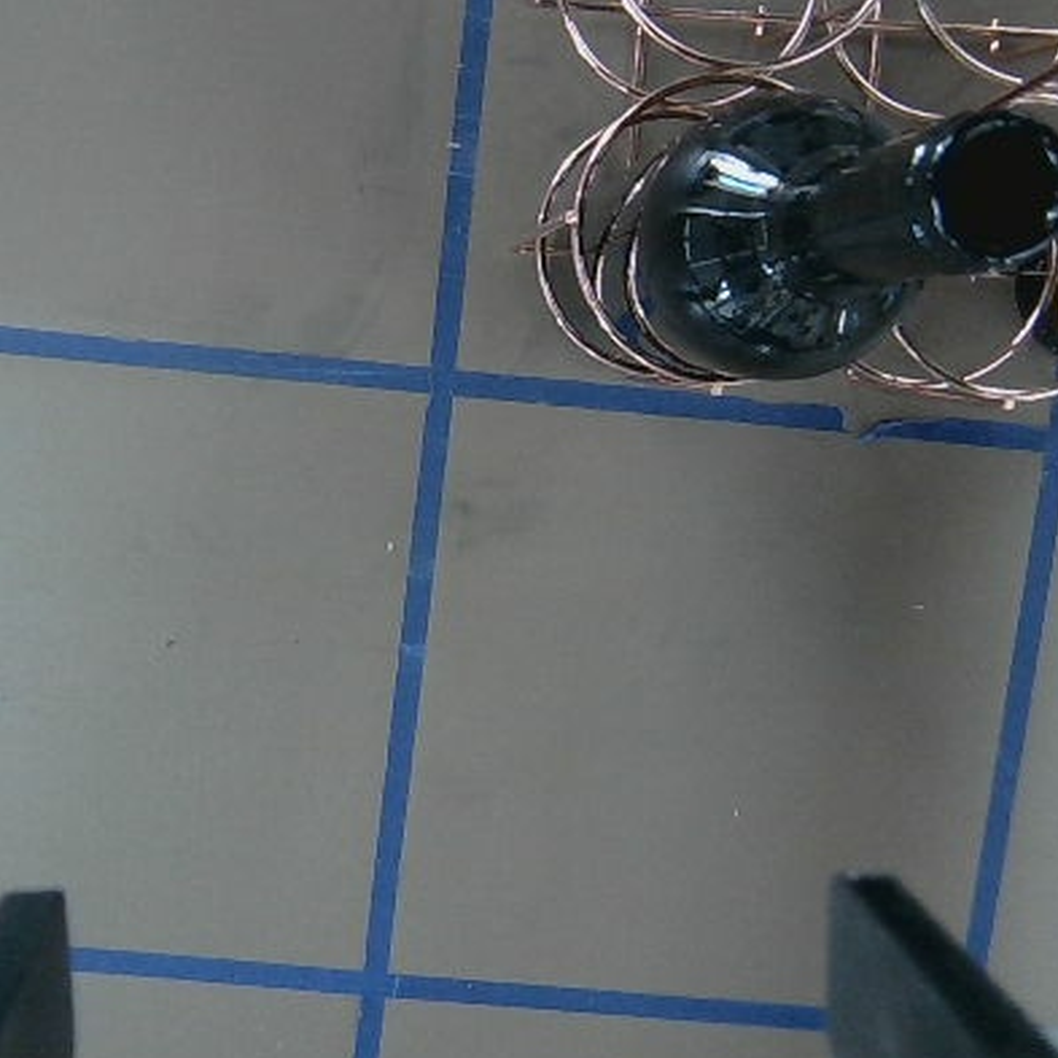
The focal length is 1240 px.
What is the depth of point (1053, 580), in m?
0.479
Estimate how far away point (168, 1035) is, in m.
0.492
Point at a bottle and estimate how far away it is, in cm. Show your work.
Pixel: (792, 227)
Edges: (856, 109), (856, 359)
Apparent span = 359 − 109 = 250 px
Actual span ≈ 6.0 cm
Distance from the camera = focal length × actual span / apparent span = 1240 × 6.0 / 250 = 29.8 cm
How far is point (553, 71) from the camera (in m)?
0.458
